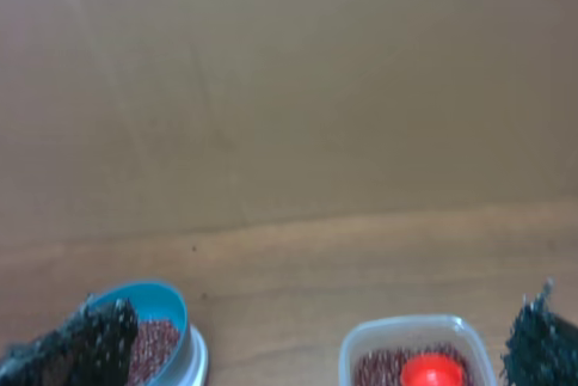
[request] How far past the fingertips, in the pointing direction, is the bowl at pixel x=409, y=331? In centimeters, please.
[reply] 27.6 cm
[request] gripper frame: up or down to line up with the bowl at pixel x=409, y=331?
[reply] down
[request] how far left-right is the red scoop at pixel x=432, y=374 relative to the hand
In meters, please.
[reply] right by 0.116 m
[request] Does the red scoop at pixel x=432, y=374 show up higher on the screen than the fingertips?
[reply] no
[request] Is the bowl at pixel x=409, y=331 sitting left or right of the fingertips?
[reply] right
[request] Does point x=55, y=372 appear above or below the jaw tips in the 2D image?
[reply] below
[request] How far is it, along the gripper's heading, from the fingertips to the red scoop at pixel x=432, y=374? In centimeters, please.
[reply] 23.1 cm
